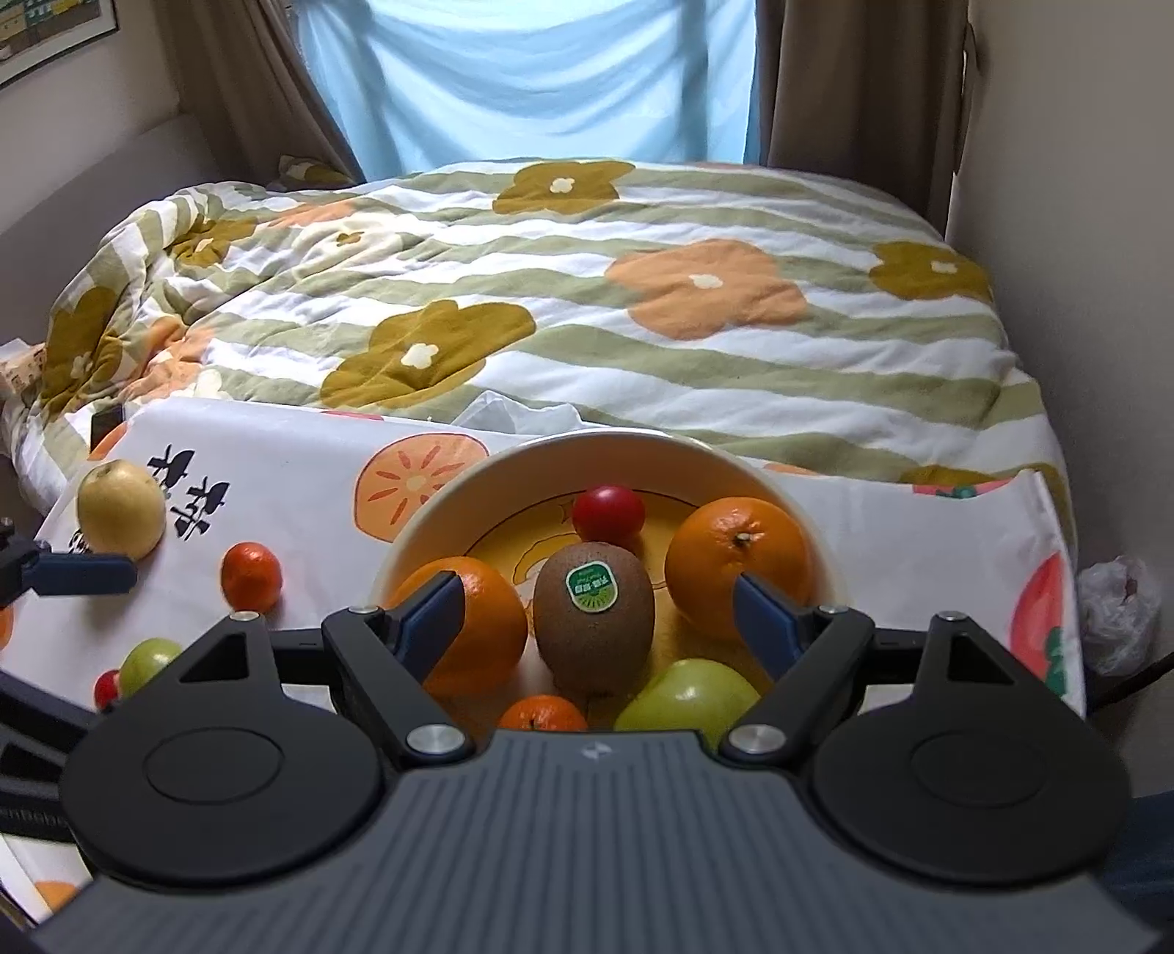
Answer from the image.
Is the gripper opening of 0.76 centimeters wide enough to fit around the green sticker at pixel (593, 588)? no
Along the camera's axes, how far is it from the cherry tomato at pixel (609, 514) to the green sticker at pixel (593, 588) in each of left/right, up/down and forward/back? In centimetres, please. left: 1 centimeter, down: 2 centimeters, back: 4 centimeters
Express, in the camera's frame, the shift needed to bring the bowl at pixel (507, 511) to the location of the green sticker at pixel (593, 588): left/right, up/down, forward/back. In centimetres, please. right: 4 centimeters, down: 2 centimeters, back: 7 centimeters
